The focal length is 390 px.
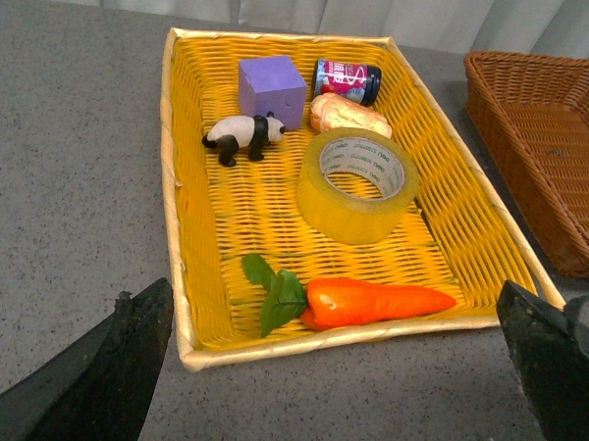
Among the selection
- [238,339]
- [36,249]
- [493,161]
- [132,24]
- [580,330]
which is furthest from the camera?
[132,24]

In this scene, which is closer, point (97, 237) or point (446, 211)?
point (97, 237)

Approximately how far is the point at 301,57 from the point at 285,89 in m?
0.120

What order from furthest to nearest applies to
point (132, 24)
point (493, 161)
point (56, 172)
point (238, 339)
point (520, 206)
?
point (132, 24), point (493, 161), point (520, 206), point (56, 172), point (238, 339)

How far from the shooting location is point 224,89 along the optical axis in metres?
0.477

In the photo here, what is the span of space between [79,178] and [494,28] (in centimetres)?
67.3

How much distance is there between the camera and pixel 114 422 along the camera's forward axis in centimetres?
7.4

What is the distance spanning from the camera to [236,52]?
1.538 ft

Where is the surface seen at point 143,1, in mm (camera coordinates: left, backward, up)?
(221, -572, 322)

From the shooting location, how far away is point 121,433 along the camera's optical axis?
3.03 inches

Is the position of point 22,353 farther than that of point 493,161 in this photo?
No

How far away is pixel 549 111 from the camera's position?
0.571m

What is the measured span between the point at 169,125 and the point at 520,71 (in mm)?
497

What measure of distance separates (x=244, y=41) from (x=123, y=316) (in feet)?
1.477

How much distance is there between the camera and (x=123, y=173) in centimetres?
38.6

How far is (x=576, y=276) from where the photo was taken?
375mm

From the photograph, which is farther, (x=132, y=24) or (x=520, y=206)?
(x=132, y=24)

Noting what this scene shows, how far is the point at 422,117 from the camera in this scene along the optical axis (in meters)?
0.439

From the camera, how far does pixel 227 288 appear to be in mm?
313

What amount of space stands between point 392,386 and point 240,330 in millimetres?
125

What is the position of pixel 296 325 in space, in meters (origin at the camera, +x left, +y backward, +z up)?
(-0.002, -0.306, -0.083)

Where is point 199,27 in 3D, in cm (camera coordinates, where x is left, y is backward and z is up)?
(14.0, -57.6, 28.4)

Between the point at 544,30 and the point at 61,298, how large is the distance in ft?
2.600
